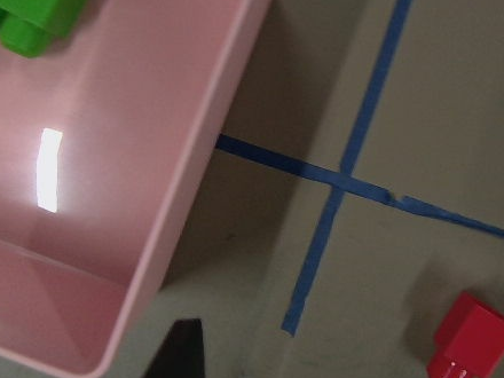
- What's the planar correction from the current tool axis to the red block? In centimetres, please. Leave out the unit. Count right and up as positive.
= 7.7, -8.3
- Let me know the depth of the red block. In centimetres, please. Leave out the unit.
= 31.8
